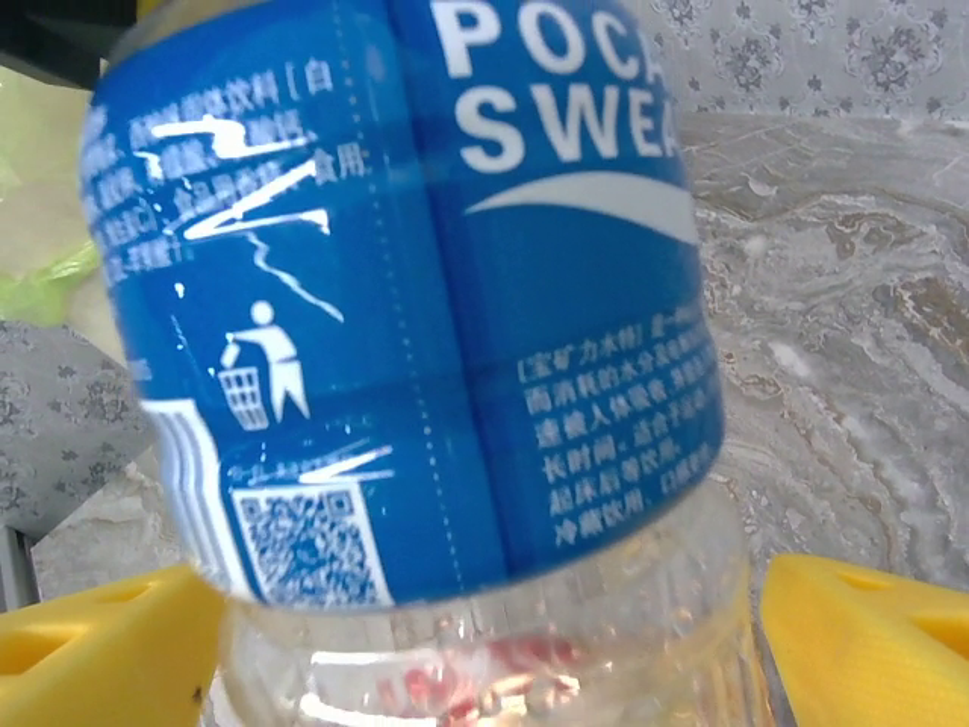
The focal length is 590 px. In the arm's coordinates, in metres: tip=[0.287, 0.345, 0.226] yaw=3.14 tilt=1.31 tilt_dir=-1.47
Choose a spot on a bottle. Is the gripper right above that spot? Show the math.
Bottle: at (395, 230)
Going straight down, the gripper lands at: (493, 588)
Gap right in the image ≈ 0.015 m (measured parallel to the ground, though from here the point appears left of the landing spot)
Gap up in the image ≈ 0.002 m
Image right, in the arm's axes = (cos(yaw), sin(yaw)) = (cos(3.14), sin(3.14)) = (-1.000, 0.002)
Image up, in the arm's axes = (-sin(yaw), cos(yaw)) = (-0.002, -1.000)
Move = gap right * image right + gap up * image up = 0.015 * (-1.000, 0.002) + 0.002 * (-0.002, -1.000) = (-0.015, -0.002) m
Goal = tip + move = (0.287, 0.345) + (-0.015, -0.002) = (0.272, 0.343) m
Length of the move = sqrt((-0.015)^2 + (-0.002)^2) = 0.015 m
Lined up (within 0.02 m)? 0.015 < 0.02, so yes
